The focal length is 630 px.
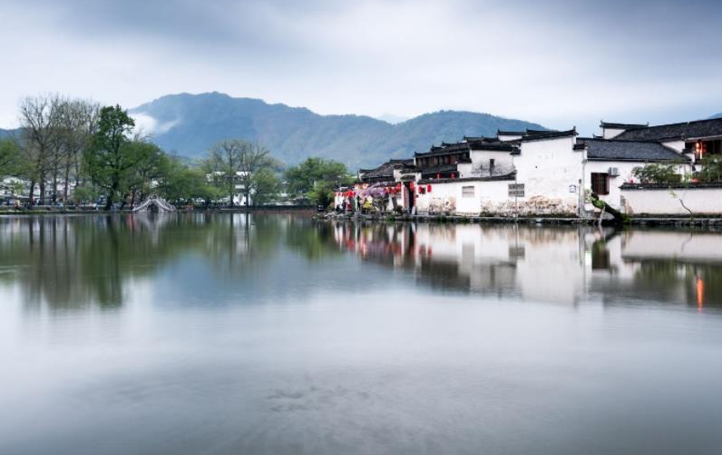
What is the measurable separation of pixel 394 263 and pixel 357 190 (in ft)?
155

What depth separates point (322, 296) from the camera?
12.7 metres

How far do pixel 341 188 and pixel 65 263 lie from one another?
2073 inches

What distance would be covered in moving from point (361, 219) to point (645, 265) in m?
42.4

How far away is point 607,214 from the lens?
39.6m

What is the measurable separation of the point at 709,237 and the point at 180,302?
78.5 feet

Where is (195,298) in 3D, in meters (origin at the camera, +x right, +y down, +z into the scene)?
(-3.23, 1.38, 12.34)

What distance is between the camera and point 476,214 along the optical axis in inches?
1881

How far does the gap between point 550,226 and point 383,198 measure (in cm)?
2422

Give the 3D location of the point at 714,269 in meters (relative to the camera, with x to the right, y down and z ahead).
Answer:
(8.88, 1.05, 15.67)

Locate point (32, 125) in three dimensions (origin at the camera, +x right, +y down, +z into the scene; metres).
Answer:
(-39.07, -12.06, 75.86)

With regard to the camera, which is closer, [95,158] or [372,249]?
[372,249]

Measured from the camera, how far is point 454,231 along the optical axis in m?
35.9

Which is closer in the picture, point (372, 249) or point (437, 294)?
point (437, 294)

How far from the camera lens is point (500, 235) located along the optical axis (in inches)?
1211

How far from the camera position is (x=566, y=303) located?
37.3 feet

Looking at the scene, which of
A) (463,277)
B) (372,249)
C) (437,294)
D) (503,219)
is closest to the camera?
(437,294)

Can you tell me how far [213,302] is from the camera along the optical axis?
38.8 ft

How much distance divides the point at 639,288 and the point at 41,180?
76539 mm

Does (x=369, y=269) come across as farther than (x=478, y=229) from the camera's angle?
No

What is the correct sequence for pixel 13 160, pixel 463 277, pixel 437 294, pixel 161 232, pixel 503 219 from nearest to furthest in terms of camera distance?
1. pixel 437 294
2. pixel 463 277
3. pixel 161 232
4. pixel 503 219
5. pixel 13 160

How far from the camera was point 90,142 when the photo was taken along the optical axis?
250 feet

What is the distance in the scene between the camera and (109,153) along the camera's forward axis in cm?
7678
